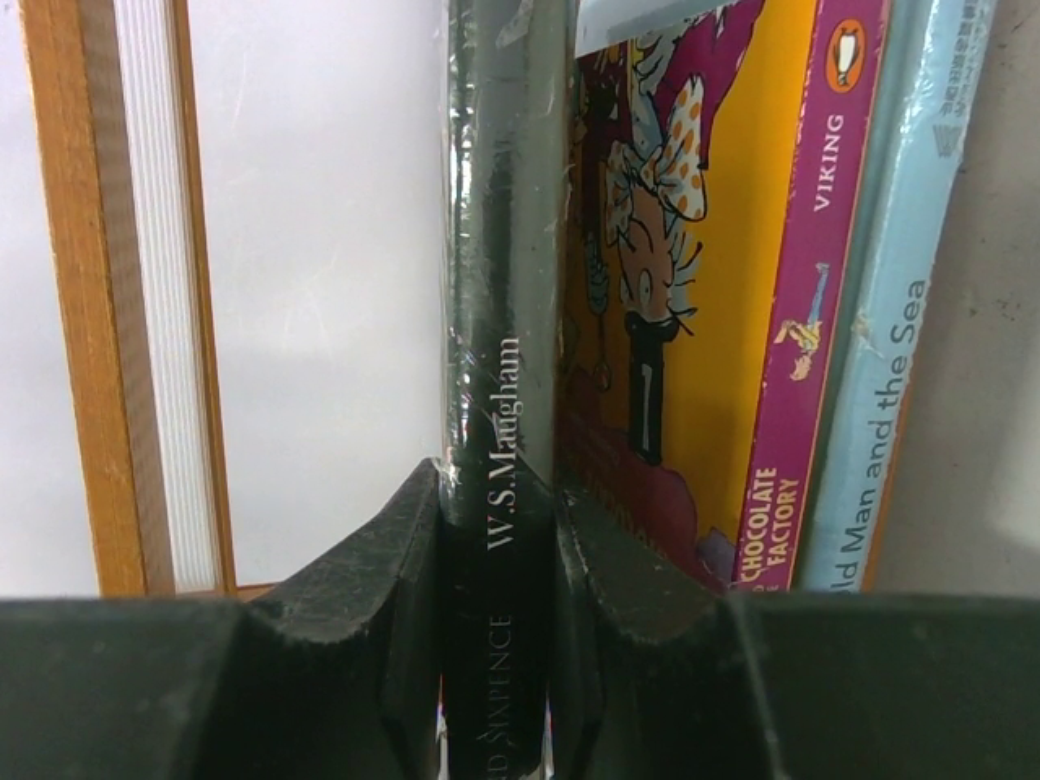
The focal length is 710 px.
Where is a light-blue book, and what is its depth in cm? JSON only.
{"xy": [935, 49], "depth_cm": 9.4}
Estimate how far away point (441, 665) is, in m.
0.113
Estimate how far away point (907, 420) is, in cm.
14.5
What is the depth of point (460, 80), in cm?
9.7
